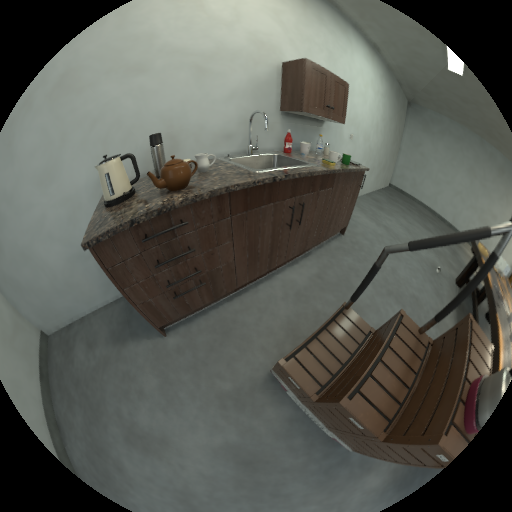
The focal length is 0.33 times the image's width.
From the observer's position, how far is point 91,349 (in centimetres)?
80.6

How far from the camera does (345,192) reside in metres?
1.363

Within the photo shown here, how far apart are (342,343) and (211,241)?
81.4cm

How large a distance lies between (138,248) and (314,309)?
1235 mm

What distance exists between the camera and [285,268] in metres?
1.558

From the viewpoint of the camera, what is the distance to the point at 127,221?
47.3 cm

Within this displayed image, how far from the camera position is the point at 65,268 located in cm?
72.8

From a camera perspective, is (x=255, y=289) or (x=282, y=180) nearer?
(x=282, y=180)

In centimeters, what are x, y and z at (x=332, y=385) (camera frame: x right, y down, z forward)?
(33.0, 55.8, 53.8)

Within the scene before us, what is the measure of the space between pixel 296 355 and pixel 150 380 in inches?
38.64

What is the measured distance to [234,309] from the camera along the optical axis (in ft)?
4.083

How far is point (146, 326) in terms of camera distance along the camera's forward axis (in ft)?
3.513

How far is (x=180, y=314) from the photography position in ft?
3.270

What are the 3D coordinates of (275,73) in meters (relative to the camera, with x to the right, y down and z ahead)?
(0.158, -1.478, 0.811)

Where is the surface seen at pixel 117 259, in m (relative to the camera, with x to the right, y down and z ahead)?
(-0.575, 0.015, 0.549)

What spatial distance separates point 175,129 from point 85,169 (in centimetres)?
63.5

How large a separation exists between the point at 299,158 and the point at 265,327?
1293mm

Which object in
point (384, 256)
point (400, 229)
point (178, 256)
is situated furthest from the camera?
point (400, 229)

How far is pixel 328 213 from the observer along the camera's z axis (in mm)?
1381

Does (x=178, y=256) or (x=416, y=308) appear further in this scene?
(x=416, y=308)

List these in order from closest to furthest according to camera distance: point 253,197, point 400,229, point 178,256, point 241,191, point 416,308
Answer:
point 178,256, point 241,191, point 253,197, point 416,308, point 400,229

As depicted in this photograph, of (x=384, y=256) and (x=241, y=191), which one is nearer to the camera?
(x=384, y=256)

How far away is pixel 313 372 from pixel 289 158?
1.372 m
